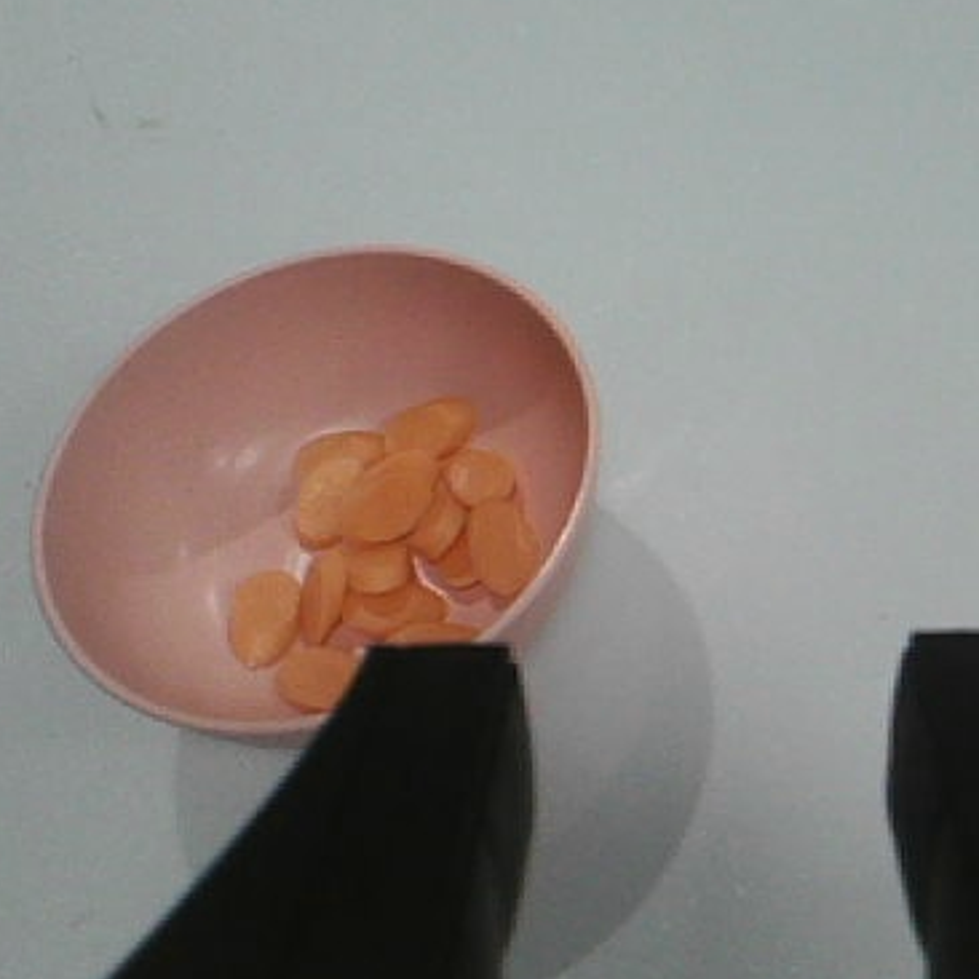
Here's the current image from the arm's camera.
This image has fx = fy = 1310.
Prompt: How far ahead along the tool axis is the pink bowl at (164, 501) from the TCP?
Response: 0.200 metres

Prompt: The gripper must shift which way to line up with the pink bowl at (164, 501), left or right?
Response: Left

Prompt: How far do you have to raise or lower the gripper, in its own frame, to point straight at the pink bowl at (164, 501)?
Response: 0.075 metres down

